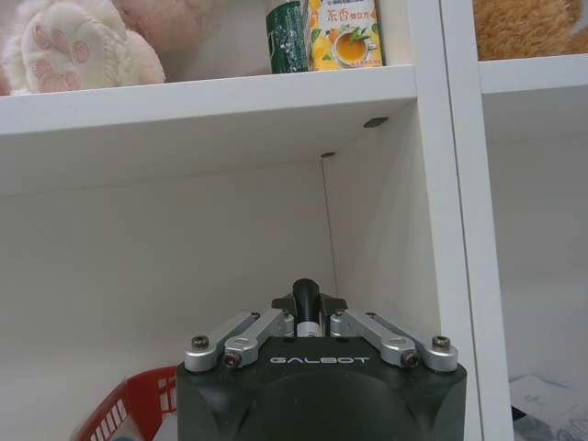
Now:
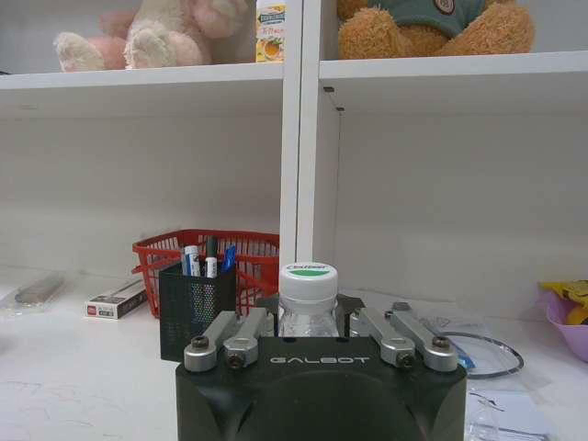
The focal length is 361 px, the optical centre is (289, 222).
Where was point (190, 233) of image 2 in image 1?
[144, 380]
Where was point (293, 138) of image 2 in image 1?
[451, 210]
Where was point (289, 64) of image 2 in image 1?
[425, 69]
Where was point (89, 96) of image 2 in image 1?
out of view
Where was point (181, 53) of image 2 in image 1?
[148, 62]
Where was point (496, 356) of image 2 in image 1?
out of view
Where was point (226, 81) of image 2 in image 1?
[296, 108]
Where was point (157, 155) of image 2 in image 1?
[55, 258]
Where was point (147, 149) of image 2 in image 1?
[32, 249]
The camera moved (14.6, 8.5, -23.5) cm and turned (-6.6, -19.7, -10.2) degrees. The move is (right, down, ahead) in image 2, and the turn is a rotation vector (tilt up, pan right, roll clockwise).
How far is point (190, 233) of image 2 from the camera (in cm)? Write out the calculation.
In image 1: (144, 380)
Lens distortion: small
With the camera's turn undone = (144, 380) rotated by (6.6, 19.7, 10.2) degrees = (259, 308)
Shift in y = 308 - 233 = 75 px
Pixels from centre = 308 - 222 = 86 px
Depth = (focal length * move down - pixels from centre * move ahead) / shift = (361 * 8.5 - 86 * (-23.5)) / 75 = (3068.5 - (-2021)) / 75 = 5089.5 / 75 = 67.9 cm
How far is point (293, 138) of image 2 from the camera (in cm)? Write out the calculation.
In image 1: (451, 210)
Lens distortion: small
With the camera's turn undone = (451, 210) rotated by (6.6, 19.7, 10.2) degrees = (641, 209)
Shift in x = 641 - 293 = 348 px
Pixels from centre = 641 - 289 = 352 px
Depth = (focal length * move right - pixels from centre * move ahead) / shift = (361 * 14.6 - 352 * (-23.5)) / 348 = (5270.6 - (-8272)) / 348 = 13542.6 / 348 = 38.9 cm
